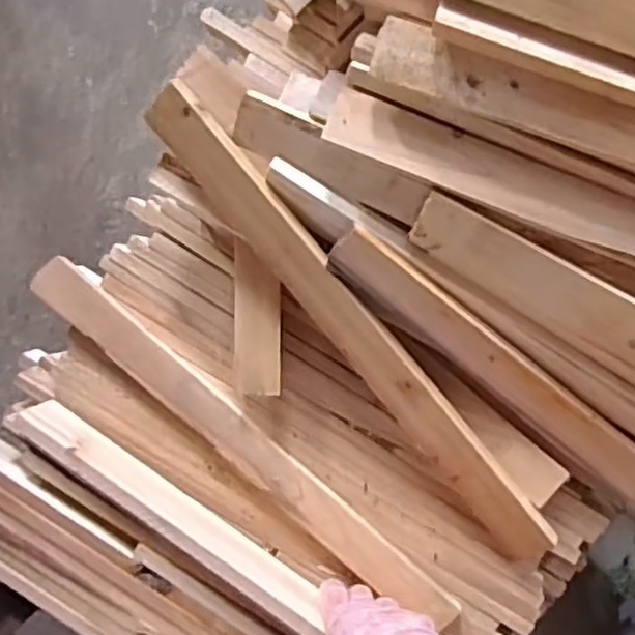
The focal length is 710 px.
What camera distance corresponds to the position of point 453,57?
49.5 centimetres

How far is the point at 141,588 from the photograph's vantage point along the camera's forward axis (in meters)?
0.631

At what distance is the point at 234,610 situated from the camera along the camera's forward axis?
24.31 inches

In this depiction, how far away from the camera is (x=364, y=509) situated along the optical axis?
641 millimetres

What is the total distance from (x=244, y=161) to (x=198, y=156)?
0.038 metres

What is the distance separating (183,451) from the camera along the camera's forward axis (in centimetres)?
65.9

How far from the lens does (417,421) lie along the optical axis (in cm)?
59.5

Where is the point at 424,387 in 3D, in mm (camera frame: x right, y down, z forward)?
(89, 59, 584)

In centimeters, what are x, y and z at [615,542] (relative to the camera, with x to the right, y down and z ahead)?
(36.4, 27.4, 84.7)

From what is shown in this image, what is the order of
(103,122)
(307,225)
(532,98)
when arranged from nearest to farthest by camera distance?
(532,98)
(307,225)
(103,122)

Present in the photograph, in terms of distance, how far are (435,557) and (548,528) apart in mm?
105

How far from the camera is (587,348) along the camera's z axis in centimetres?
54.3

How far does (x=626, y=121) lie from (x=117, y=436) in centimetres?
50.1

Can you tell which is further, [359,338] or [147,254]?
[147,254]

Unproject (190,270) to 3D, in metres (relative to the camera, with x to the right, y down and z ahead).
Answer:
(-0.115, -0.042, 0.654)

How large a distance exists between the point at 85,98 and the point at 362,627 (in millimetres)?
734

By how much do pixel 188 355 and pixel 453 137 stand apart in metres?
0.304

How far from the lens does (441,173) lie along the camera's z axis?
519 millimetres

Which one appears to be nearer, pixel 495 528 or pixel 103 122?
pixel 495 528

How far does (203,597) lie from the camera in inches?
24.56

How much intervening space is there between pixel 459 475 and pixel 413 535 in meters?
0.079

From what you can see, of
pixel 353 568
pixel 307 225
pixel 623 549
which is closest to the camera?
pixel 307 225

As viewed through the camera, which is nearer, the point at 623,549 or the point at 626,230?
the point at 626,230
